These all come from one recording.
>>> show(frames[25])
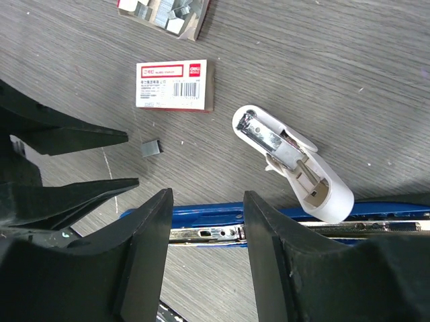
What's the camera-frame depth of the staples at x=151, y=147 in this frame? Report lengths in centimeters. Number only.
25.4

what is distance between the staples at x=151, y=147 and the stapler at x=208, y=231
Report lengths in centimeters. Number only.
9.8

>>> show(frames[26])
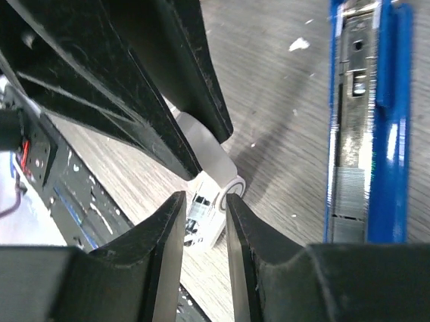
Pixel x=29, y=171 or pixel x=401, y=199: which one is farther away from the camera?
pixel x=29, y=171

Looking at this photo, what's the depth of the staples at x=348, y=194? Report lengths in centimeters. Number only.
12.5

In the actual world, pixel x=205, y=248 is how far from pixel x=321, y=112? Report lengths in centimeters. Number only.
11.4

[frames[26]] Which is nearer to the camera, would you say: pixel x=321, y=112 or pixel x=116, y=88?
pixel x=116, y=88

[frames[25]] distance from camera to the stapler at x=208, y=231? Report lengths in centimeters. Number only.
21.4

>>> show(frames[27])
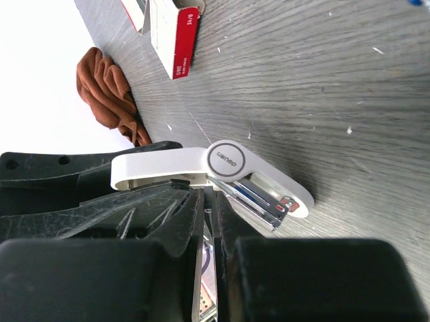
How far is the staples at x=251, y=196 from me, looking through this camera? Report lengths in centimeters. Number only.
14.6

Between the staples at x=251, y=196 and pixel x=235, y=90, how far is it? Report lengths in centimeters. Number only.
6.9

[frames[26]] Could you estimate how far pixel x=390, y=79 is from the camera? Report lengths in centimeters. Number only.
12.5

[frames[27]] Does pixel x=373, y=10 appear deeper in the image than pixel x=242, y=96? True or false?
False

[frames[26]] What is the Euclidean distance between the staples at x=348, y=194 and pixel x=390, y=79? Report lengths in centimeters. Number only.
5.1

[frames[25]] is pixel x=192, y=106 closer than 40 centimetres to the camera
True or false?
True

